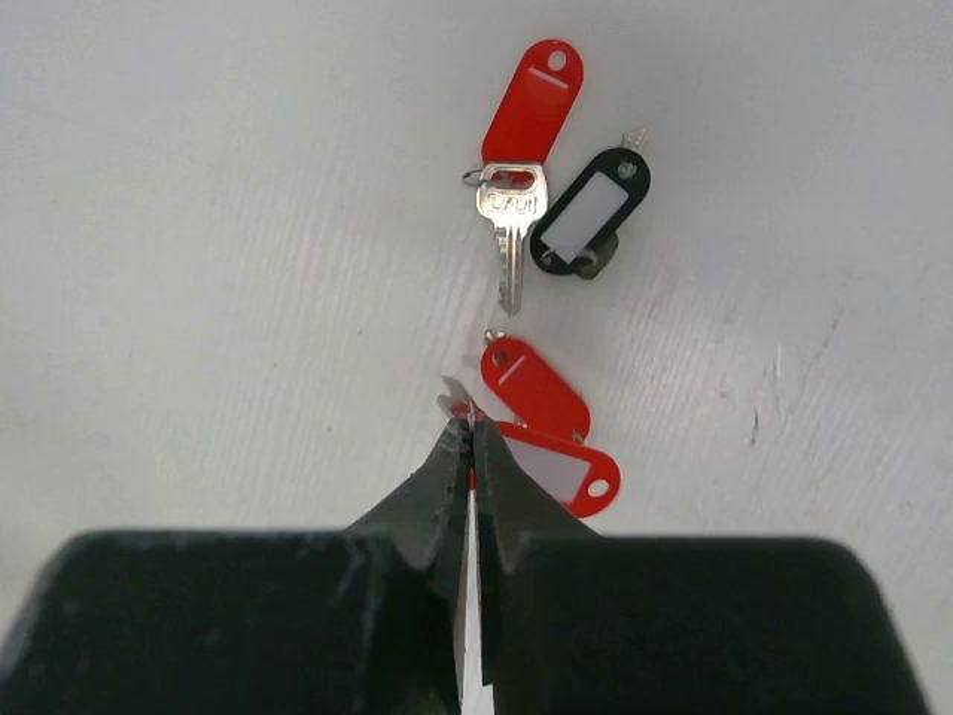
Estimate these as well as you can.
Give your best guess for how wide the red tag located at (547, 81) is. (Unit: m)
That'd be about 0.021m.
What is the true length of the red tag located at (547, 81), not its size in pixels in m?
That's around 0.041m.
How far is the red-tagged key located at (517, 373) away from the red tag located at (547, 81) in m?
Just about 0.100m.
